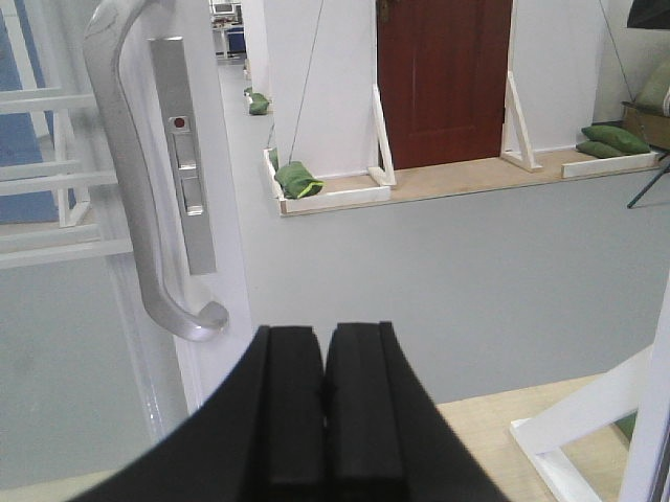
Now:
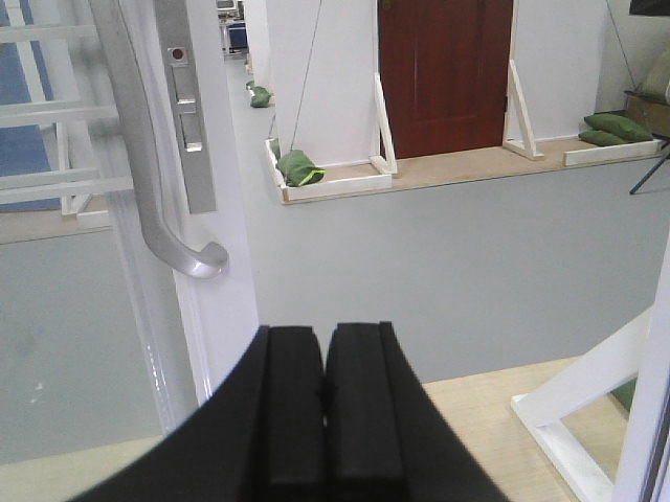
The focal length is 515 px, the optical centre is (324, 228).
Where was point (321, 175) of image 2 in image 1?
[320, 187]
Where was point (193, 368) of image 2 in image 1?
hidden
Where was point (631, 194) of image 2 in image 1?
[629, 207]
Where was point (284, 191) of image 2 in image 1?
[282, 204]
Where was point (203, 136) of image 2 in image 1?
[204, 198]
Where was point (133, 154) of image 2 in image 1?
[133, 224]
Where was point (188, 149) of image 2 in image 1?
[189, 212]
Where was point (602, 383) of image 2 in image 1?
[604, 413]
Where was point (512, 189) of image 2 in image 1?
[510, 202]
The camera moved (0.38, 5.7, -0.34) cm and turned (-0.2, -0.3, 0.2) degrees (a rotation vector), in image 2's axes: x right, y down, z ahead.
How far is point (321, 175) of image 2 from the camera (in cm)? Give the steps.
Same point in image 1: (320, 187)
Lens distortion: small
With the camera's turn undone = (320, 187) rotated by (0.2, 0.3, -0.2) degrees = (323, 185)
Shift in y = 185 - 175 = 10 px
Pixels from centre = 185 - 228 = -43 px
Depth = (focal length * move down - pixels from centre * move ahead) / shift = (515 * 5.7 - (-43) * (-0.34)) / 10 = (2935.5 - 14.62) / 10 = 2920.88 / 10 = 292.1 cm
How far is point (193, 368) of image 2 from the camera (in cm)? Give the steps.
Same point in image 1: hidden, so can't triangulate
Depth by eye ~ 57.2 cm
